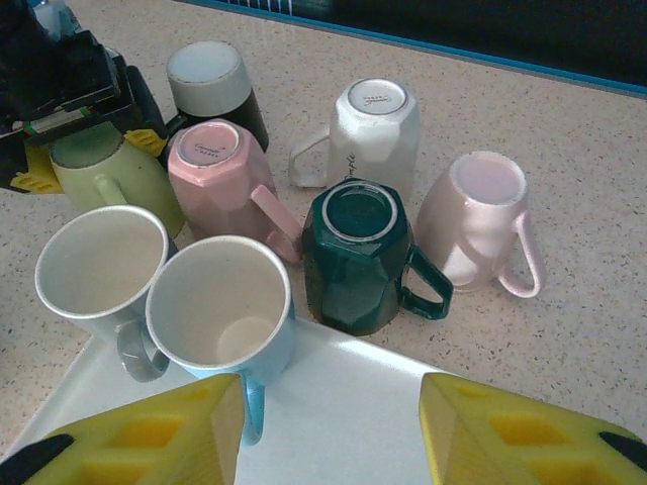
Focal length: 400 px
Q: What lateral correction lines the TCP up with the green mug located at x=111, y=178?
A: left: 16.2 cm
Q: How far left/right, up/down and in/out from the fingertips is the black mug located at x=207, y=86?
A: left: 10.4 cm, then up: 4.6 cm, then forward: 29.8 cm
Q: Compute the depth of the grey-white mug located at x=101, y=263 in camera coordinates.
A: 27.4 cm
Q: how much to nudge the hand left or right for the white tray located at x=354, y=404
A: right: 1.9 cm
Q: I need to line up with the grey-white mug located at x=101, y=263. How far sideways?
A: left: 15.8 cm
